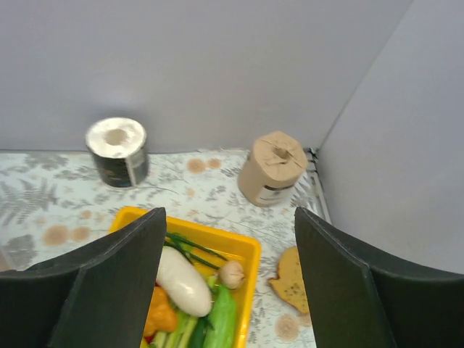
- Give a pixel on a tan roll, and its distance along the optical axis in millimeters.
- (272, 168), 503 mm
